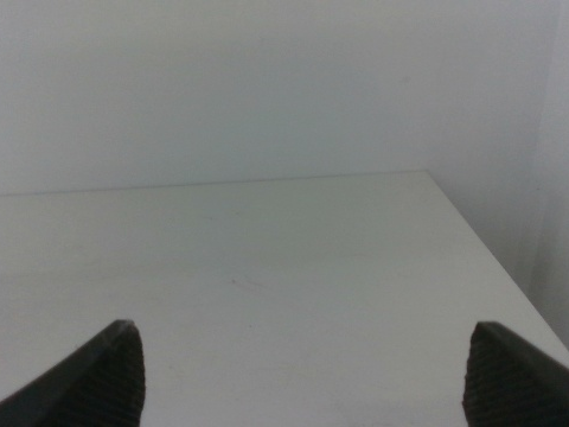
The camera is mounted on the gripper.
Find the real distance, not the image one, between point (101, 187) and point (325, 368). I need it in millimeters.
roughly 404 mm
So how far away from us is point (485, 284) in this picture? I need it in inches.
Maybe 18.0 in.
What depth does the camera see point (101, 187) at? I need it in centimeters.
Approximately 65.3 cm.
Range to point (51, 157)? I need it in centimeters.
Point (51, 157) sits about 62.8 cm away.
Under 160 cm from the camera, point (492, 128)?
yep
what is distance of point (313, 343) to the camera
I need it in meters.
0.392 m, roughly.
